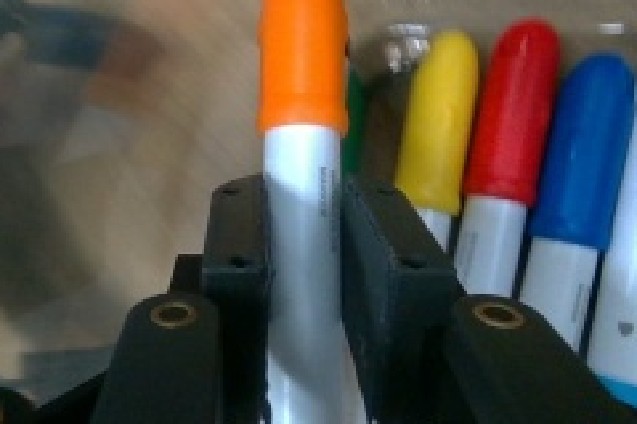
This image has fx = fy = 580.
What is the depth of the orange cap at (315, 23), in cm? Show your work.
Physical span ≈ 1.7 cm
Endpoints: (261, 23), (346, 23)
Apparent span = 346 - 261 = 85 px
Depth = focal length × physical span / apparent span = 580 × 1.7 / 85 = 11.6 cm
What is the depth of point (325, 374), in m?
0.092
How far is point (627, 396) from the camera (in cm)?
12.7
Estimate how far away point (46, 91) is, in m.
0.215
